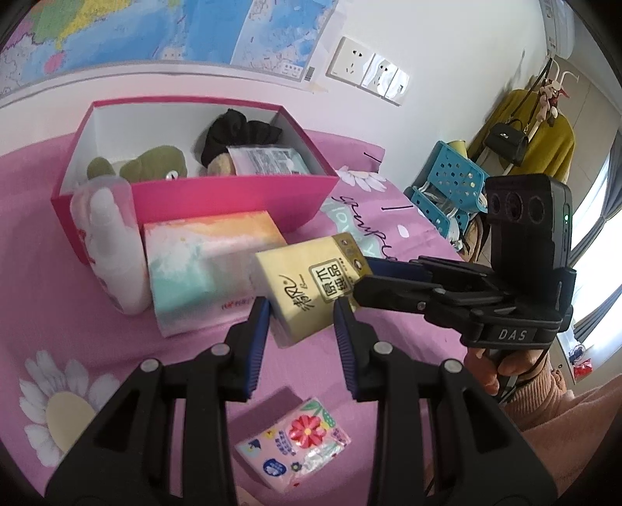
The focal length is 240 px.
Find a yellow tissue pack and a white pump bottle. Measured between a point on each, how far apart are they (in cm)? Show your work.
Yellow tissue pack: pixel (311, 288), depth ≈ 12.7 cm
White pump bottle: pixel (113, 249), depth ≈ 11.7 cm
Gap across the image ≈ 12.6 cm
Depth gap = 12.7 - 11.7 = 1.0 cm
Straight-line distance = √(gap across the image² + depth gap²) = √(12.6² + 1.0²) = 12.6 cm
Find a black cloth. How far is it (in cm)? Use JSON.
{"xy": [237, 129], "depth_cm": 28.9}
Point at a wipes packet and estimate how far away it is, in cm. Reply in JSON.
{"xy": [268, 162], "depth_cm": 26.6}
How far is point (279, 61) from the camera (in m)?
0.300
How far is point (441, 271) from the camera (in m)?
0.162
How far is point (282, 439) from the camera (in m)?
0.125
